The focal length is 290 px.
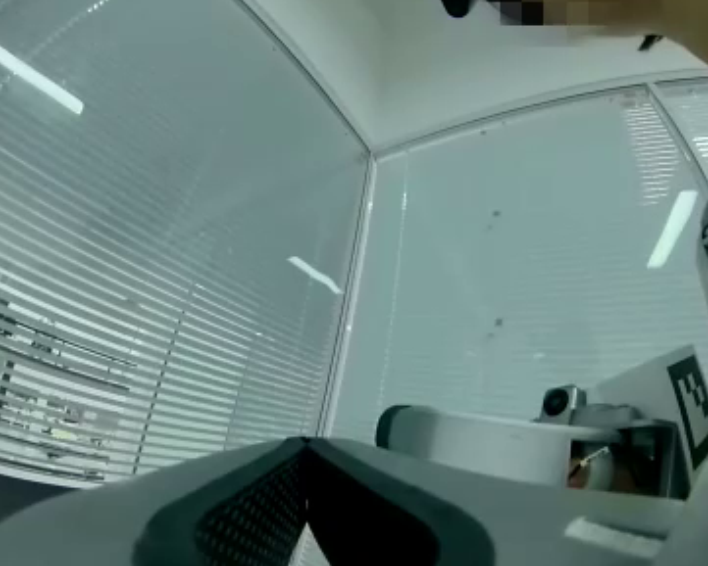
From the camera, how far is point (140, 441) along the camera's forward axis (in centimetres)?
43.1

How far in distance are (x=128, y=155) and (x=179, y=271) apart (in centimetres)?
26.6

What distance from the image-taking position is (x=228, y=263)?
658 millimetres

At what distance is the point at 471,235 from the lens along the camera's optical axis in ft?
3.020

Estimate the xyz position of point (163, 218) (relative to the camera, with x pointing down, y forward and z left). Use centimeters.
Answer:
(-14.0, 52.9, 38.9)

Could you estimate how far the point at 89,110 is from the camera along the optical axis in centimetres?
39.4

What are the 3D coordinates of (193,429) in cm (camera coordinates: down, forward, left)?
(31.8, 53.0, 33.6)

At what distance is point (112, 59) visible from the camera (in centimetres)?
42.3

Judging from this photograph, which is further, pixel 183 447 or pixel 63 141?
pixel 183 447

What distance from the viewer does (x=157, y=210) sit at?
0.519m

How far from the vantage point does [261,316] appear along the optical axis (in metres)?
0.727

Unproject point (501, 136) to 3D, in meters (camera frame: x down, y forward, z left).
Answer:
(-0.547, 1.023, -0.561)

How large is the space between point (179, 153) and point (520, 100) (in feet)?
3.950

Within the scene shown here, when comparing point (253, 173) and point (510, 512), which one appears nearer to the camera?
point (510, 512)

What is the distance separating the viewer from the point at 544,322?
71.4cm

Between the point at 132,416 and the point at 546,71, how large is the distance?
1.820m

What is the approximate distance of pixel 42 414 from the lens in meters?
0.296

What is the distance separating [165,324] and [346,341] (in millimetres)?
586

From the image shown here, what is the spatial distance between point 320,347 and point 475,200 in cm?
70.3

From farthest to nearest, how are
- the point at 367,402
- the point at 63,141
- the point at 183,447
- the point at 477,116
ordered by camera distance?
the point at 477,116, the point at 367,402, the point at 183,447, the point at 63,141

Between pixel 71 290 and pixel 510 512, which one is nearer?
pixel 510 512

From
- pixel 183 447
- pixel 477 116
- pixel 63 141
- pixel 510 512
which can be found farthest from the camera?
pixel 477 116

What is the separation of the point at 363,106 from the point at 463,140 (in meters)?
0.520
